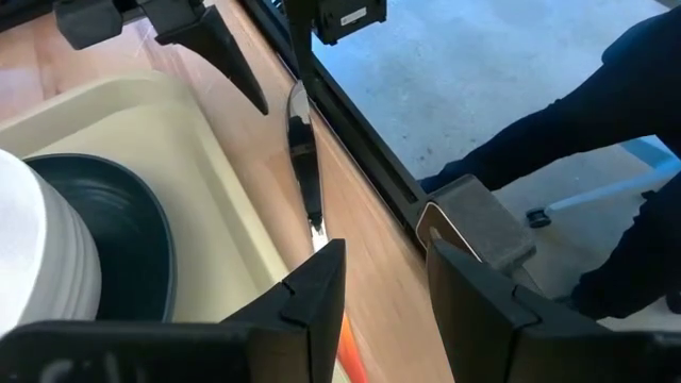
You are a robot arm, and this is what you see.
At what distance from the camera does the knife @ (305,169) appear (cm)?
23.7 cm
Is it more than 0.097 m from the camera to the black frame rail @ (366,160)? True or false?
True
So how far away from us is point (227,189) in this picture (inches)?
8.7 in
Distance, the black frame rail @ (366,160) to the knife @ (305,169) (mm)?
42 mm
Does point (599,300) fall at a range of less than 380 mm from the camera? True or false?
False
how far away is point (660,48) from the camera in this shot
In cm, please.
48.7 cm
